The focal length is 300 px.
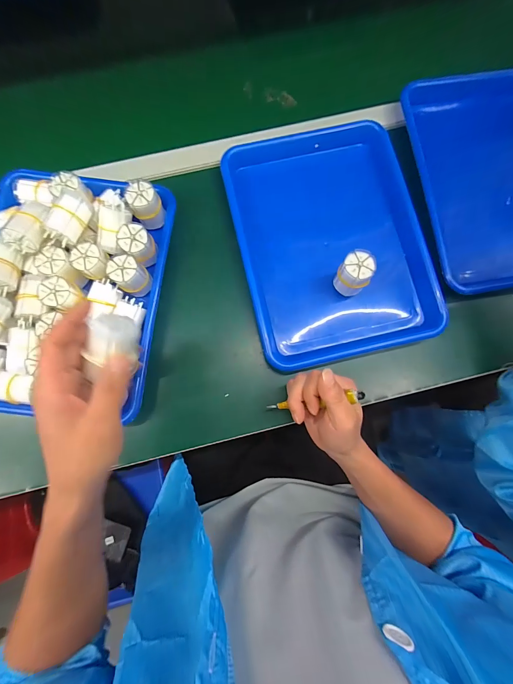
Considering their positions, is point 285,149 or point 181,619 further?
point 285,149

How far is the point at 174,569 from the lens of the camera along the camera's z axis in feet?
1.105

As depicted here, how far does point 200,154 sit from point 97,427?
39.7 centimetres

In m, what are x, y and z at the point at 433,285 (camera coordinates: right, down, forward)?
(0.240, -0.076, 0.404)

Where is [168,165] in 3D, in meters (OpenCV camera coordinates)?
(-0.129, -0.258, 0.437)

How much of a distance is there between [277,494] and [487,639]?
29.1 centimetres

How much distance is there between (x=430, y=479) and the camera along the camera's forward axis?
0.714m

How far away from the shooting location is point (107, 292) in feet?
1.282

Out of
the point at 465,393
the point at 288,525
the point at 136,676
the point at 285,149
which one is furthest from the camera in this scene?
the point at 465,393

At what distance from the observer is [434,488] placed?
71.3cm

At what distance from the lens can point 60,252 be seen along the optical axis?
0.372m

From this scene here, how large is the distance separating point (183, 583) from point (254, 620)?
0.357 ft

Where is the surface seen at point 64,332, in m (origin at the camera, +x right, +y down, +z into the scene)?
(-0.157, -0.008, 0.245)

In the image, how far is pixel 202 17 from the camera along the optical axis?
1.899 feet

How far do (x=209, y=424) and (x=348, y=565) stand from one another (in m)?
0.244

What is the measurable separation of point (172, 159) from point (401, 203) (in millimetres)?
338

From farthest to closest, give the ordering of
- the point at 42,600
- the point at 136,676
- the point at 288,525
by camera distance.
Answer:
the point at 288,525 > the point at 42,600 > the point at 136,676

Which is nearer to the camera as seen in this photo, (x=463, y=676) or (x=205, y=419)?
(x=463, y=676)

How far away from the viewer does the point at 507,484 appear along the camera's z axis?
1.236 feet

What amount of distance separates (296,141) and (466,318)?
35.9cm

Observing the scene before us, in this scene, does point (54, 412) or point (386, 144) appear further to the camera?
point (386, 144)

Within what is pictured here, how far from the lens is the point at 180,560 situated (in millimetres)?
352

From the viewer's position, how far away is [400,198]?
427 millimetres
